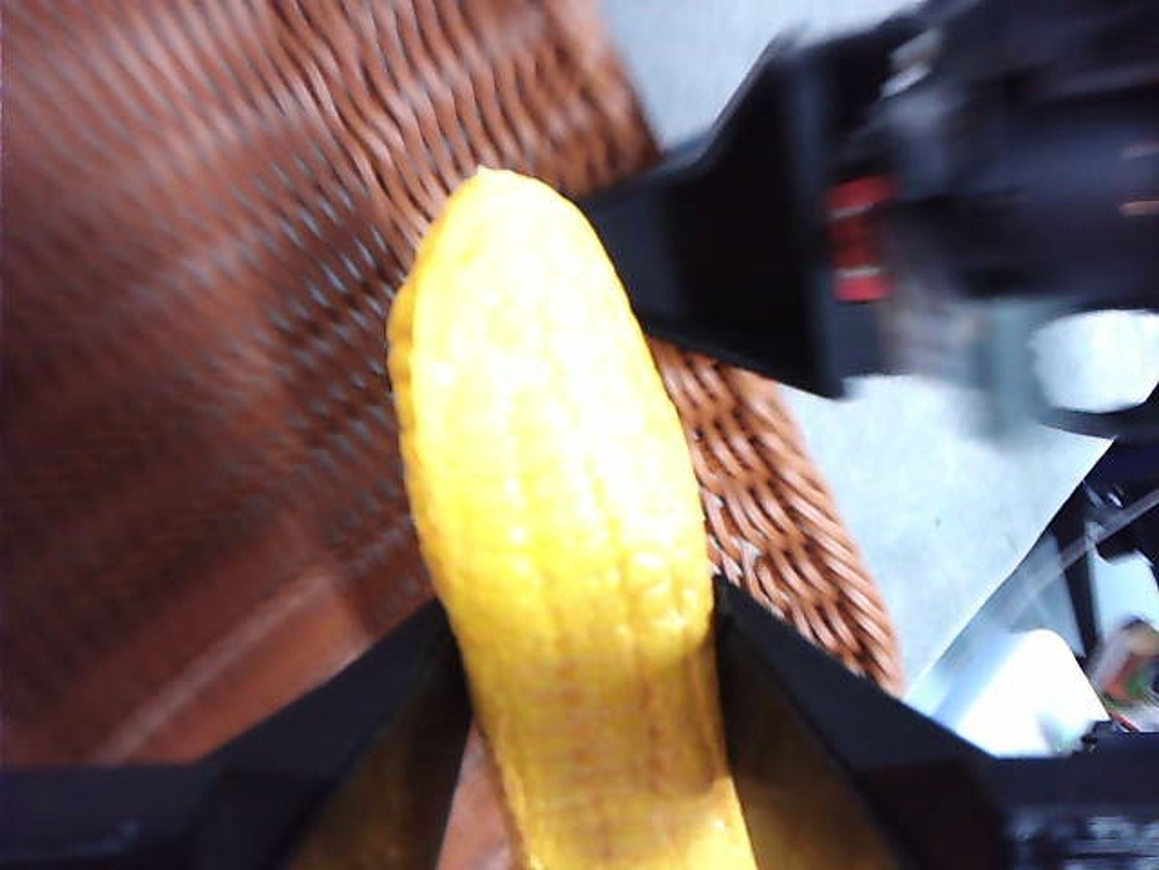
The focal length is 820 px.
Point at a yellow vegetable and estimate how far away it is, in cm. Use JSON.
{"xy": [553, 484], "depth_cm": 10.0}
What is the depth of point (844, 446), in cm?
41.9
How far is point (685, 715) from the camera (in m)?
0.109
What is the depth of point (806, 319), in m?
0.173
